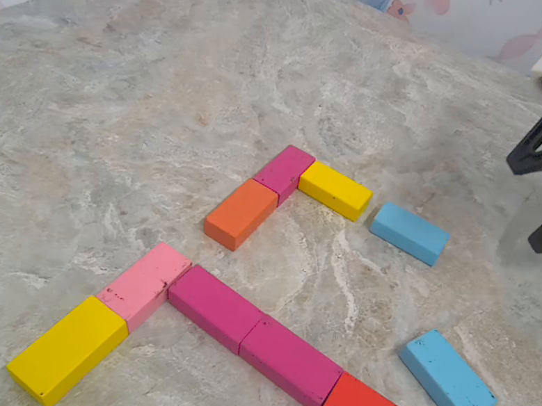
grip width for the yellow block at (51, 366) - 3.3 cm
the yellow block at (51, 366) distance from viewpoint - 26.1 cm
